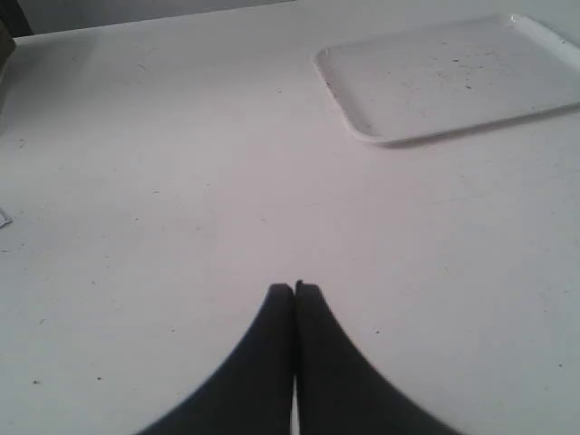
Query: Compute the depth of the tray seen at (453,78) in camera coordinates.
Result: 0.453 m
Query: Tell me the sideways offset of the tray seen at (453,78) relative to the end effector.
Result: right: 0.165 m
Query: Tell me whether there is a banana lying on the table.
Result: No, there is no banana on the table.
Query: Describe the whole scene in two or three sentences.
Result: A pale, mostly empty table surface fills the view, dotted with a few small dark specks. A shallow white tray with rounded corners sits at the upper right, and parts of other objects are just visible at the left edge. A dark, pointed gripper shape rises from the bottom center.
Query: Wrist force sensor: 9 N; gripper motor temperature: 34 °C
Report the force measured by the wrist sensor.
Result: The wrist sensor measures a force of 9 N.
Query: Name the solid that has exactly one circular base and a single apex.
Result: That solid is a cone.
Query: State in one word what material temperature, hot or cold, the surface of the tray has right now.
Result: Unknown
